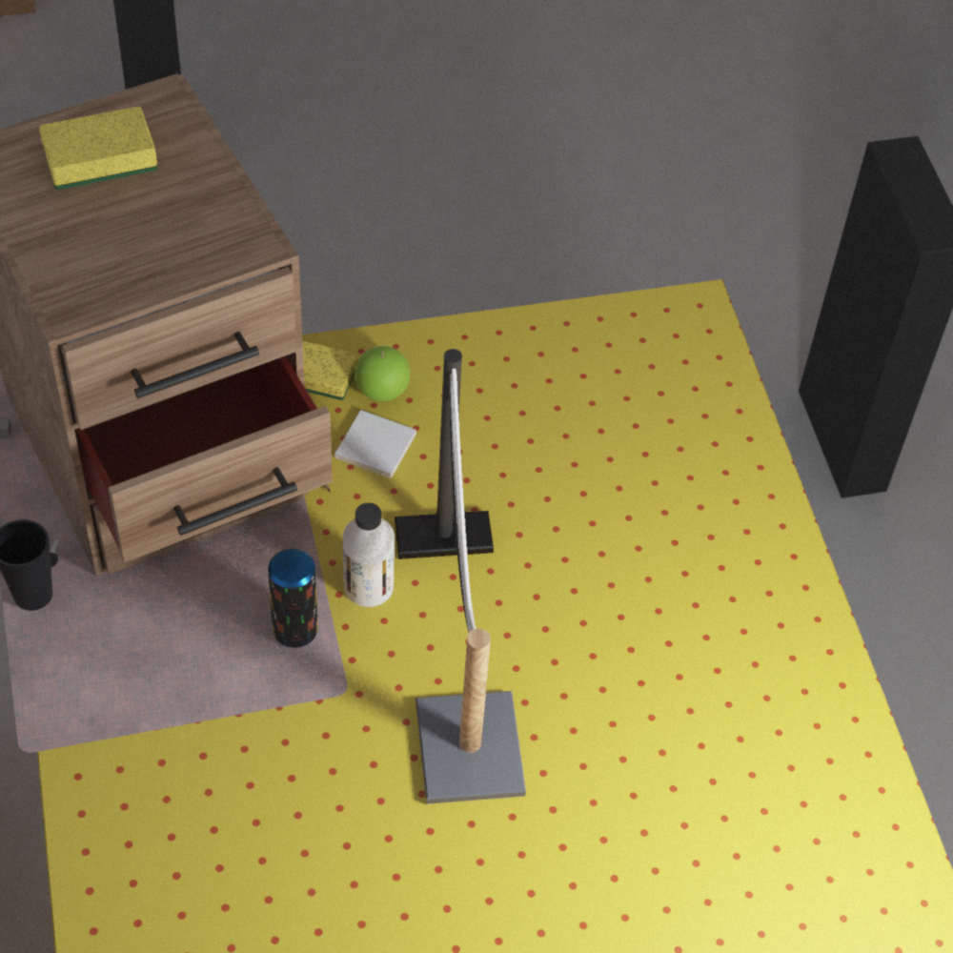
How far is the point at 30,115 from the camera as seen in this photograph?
407.6cm

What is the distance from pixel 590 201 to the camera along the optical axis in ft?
13.105

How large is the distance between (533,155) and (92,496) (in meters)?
2.099

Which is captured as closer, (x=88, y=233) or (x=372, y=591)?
(x=88, y=233)

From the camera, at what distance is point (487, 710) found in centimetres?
217.9

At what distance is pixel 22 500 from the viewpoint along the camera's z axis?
234.3 cm

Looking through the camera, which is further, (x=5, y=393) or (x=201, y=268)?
(x=5, y=393)

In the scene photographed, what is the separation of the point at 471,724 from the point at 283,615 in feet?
0.836

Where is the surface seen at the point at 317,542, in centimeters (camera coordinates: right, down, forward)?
(-19.2, 8.0, 232.6)

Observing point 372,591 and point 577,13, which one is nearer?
point 372,591

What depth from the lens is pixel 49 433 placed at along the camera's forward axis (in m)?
2.200

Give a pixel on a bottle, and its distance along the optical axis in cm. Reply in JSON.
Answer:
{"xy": [368, 557], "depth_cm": 219.1}

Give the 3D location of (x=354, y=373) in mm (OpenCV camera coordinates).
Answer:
(-154, -131, 2439)

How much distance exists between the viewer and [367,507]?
85.72 inches

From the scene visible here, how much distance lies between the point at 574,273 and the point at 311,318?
21.28 inches

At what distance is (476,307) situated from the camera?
3.804m

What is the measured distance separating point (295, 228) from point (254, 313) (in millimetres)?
1900

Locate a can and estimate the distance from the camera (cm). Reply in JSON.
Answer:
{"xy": [293, 598], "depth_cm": 214.5}

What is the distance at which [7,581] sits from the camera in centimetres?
220.4
